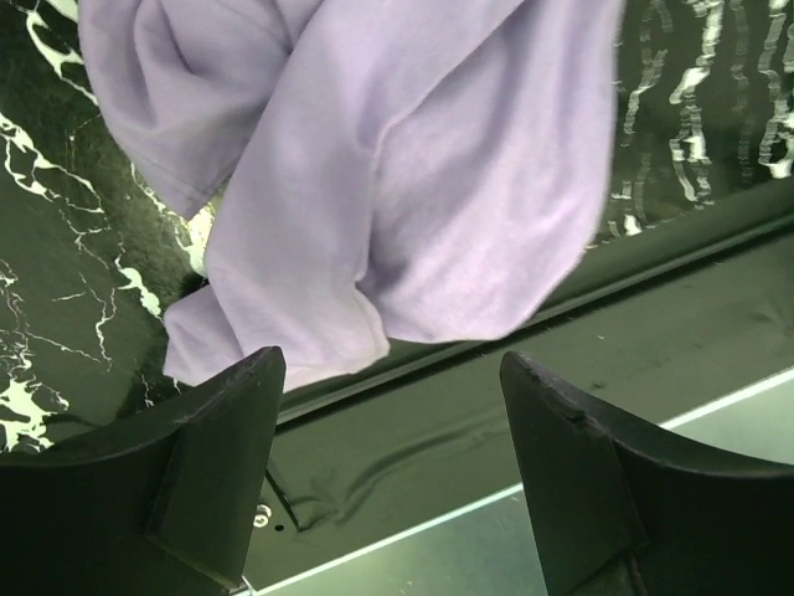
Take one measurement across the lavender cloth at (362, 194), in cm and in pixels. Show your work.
Real size: about 20.8 cm
Opposite edges: (159, 194), (604, 194)
Apparent size = 604 - 159 = 445 px
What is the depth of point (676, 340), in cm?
33.7
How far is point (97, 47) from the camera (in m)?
0.18
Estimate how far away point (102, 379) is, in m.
0.26
